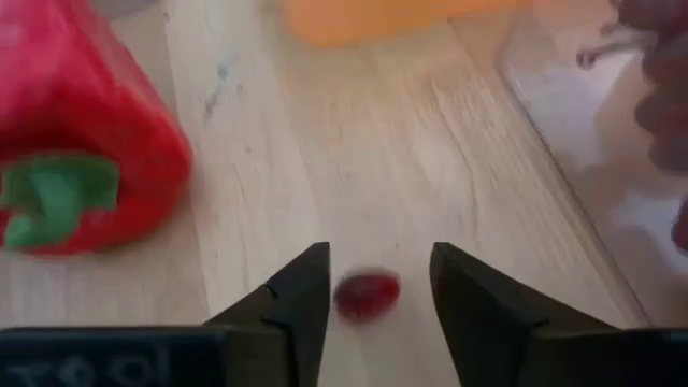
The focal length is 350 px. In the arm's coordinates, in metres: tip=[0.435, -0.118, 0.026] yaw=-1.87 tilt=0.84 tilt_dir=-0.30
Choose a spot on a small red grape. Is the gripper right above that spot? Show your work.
Small red grape: pixel (367, 294)
Going straight down, the gripper lands at: (376, 269)
Offset right in the picture ≈ -0.003 m
Offset up in the picture ≈ -0.009 m
Picture right, in the arm's axes = (cos(yaw), sin(yaw)) = (cos(-1.87), sin(-1.87)) = (-0.295, -0.956)
Picture up, in the arm's axes = (-sin(yaw), cos(yaw)) = (0.956, -0.295)
Move = offset right × picture right + offset up × picture up = -0.003 × (-0.295, -0.956) + (-0.009) × (0.956, -0.295) = (-0.008, 0.006) m
Target = tip + move = (0.435, -0.118) + (-0.008, 0.006) = (0.427, -0.112) m
Length of the move = √((-0.008)² + 0.006²) = 0.010 m
Lined up (within 0.02 m)? 0.010 < 0.02, so yes
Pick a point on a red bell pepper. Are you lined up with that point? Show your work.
Red bell pepper: pixel (74, 129)
Going straight down, the gripper lands at: (376, 269)
Offset right in the picture ≈ -0.079 m
Offset up in the picture ≈ 0.020 m
Picture right, in the arm's axes = (cos(yaw), sin(yaw)) = (cos(-1.87), sin(-1.87)) = (-0.295, -0.956)
Picture up, in the arm's axes = (-sin(yaw), cos(yaw)) = (0.956, -0.295)
Move = offset right × picture right + offset up × picture up = -0.079 × (-0.295, -0.956) + 0.020 × (0.956, -0.295) = (0.042, 0.070) m
Target = tip + move = (0.435, -0.118) + (0.042, 0.070) = (0.477, -0.048) m
Length of the move = √(0.042² + 0.070²) = 0.082 m
Lined up (within 0.02 m)? 0.082 ≥ 0.02, so no
